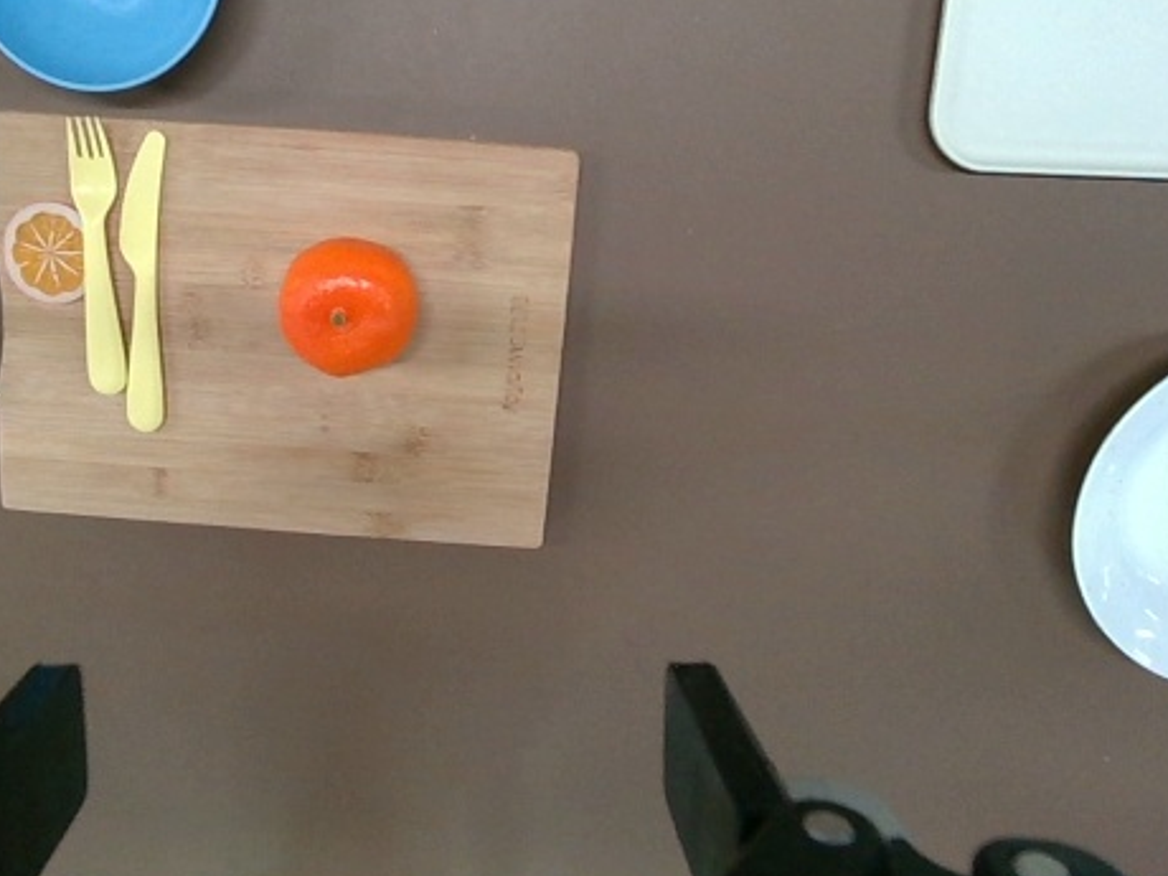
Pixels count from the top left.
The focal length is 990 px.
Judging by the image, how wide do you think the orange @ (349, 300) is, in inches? 2.8 inches
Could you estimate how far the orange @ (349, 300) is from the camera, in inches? 19.8 inches
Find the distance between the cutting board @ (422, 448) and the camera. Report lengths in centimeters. 58.0 centimeters
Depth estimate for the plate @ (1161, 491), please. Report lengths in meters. 0.586 meters
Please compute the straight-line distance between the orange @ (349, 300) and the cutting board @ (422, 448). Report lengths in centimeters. 12.0 centimeters
